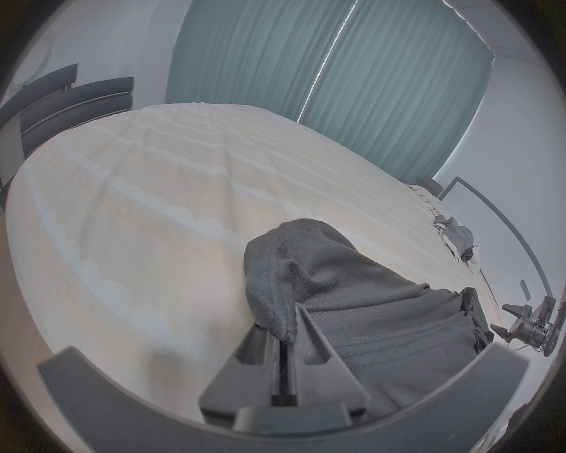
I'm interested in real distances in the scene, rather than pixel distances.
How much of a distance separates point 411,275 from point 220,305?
0.254 m

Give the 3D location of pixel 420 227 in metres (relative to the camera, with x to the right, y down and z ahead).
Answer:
(0.449, 0.004, 0.391)

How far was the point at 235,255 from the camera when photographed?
0.353 feet

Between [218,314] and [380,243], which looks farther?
[380,243]

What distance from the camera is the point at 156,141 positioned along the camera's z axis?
16.8 cm

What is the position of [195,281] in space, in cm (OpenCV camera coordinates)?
(-5.3, 3.4, 8.3)

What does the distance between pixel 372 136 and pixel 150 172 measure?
5.759 feet

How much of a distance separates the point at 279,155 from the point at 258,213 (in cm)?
18.7

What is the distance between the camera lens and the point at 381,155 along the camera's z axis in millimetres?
1359

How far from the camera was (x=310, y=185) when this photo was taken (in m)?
0.241

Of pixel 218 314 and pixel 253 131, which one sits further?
pixel 253 131

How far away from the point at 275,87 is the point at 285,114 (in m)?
0.282

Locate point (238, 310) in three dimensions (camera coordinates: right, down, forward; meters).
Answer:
(-0.026, 0.050, 0.082)

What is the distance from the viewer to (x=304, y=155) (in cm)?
35.2

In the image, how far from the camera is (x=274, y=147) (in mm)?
319

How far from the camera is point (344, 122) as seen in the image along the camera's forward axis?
1.243 meters

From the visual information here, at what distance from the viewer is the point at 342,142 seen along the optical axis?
1370 millimetres

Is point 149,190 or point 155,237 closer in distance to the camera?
point 155,237

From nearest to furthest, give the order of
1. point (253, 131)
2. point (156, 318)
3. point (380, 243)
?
point (156, 318), point (380, 243), point (253, 131)

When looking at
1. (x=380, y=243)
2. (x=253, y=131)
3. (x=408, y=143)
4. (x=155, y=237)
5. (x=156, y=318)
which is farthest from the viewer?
(x=408, y=143)

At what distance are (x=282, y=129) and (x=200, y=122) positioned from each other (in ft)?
1.169

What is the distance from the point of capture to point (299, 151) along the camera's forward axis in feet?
1.191

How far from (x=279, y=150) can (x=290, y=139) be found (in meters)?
0.172
